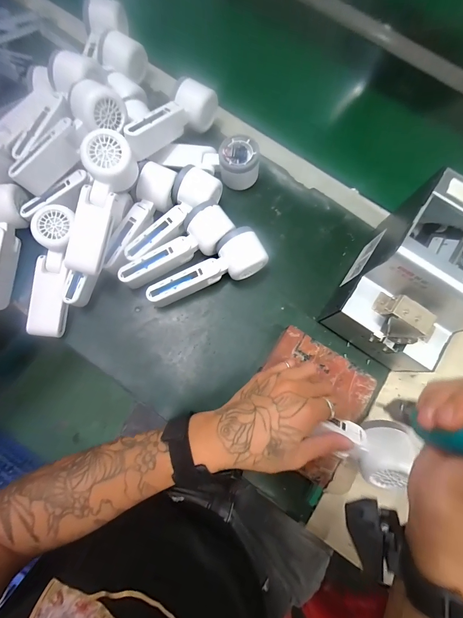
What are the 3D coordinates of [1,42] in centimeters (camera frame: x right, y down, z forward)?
(-37.8, -43.8, 48.2)

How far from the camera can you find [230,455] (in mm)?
275

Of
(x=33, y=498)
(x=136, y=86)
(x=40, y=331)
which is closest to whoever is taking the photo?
(x=33, y=498)

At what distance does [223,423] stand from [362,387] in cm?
18.6

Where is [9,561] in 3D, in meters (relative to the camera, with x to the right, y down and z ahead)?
(-0.196, 0.223, 0.258)

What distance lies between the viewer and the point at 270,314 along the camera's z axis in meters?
0.414

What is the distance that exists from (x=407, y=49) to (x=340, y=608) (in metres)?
1.164

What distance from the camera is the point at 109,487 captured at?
27.7 centimetres

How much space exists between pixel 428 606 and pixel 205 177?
1.550 ft

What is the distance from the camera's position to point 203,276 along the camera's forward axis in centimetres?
38.4

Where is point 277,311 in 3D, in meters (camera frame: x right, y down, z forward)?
(0.065, 0.003, 0.416)

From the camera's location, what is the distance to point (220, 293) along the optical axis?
42.5cm

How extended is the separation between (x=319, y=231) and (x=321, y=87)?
588mm

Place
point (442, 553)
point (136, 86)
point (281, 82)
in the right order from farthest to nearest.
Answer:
point (281, 82) > point (136, 86) > point (442, 553)

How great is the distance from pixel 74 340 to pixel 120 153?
0.788ft

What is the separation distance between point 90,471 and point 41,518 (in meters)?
0.054

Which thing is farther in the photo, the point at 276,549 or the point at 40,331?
the point at 276,549

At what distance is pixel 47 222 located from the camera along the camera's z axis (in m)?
0.365

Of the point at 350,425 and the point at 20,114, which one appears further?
the point at 20,114

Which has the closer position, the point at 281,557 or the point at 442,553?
the point at 442,553

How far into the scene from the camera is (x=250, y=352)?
402mm

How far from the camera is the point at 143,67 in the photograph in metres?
0.462

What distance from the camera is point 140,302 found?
16.25 inches
